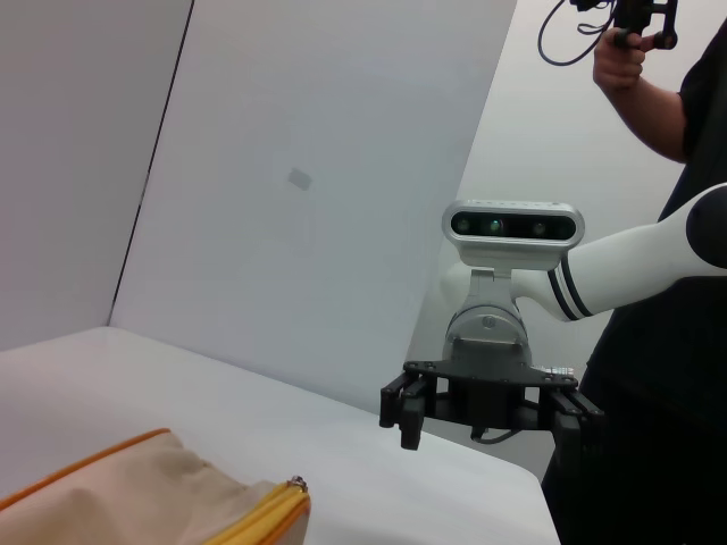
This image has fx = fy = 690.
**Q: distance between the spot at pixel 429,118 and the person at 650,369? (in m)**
approximately 0.414 m

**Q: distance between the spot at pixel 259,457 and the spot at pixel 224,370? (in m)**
approximately 0.244 m

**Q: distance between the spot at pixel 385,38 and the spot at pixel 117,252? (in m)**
approximately 0.436 m

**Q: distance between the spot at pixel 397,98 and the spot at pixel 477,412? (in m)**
approximately 0.535 m

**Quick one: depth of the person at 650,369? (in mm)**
approximately 862 mm

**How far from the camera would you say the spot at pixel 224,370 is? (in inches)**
approximately 34.7 in

